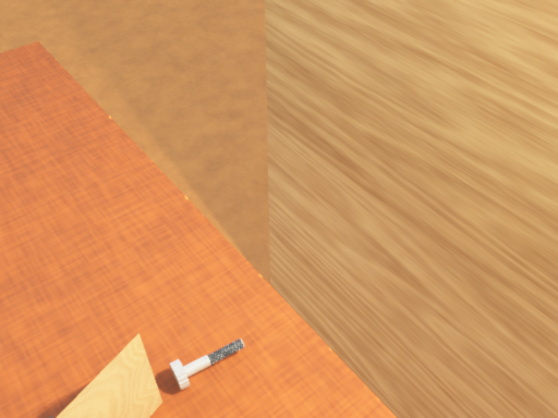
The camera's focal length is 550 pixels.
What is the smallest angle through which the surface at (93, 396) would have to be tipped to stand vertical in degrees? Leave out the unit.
0

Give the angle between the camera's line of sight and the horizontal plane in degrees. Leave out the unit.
46

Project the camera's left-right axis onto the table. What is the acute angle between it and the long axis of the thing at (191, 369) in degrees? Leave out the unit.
30

